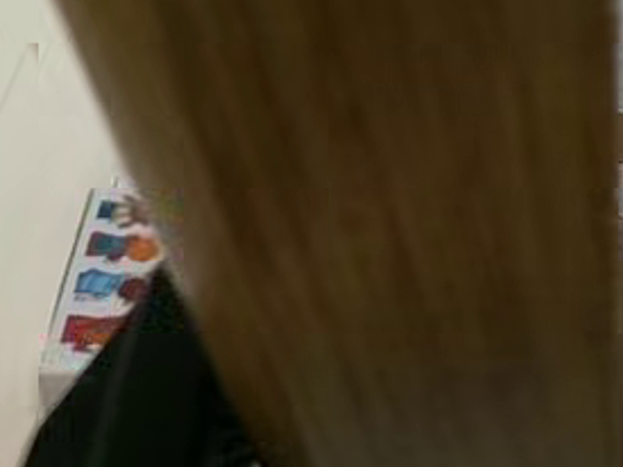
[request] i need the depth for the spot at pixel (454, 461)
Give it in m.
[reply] 0.063
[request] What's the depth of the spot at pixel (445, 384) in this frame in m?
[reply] 0.059
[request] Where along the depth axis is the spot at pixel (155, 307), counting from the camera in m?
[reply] 0.073
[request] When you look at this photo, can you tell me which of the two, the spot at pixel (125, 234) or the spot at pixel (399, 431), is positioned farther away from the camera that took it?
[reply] spot at pixel (125, 234)
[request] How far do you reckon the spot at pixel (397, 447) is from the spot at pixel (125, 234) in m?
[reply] 0.475
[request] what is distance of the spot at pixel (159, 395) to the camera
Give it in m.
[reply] 0.065
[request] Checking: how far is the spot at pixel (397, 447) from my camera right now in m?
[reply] 0.062
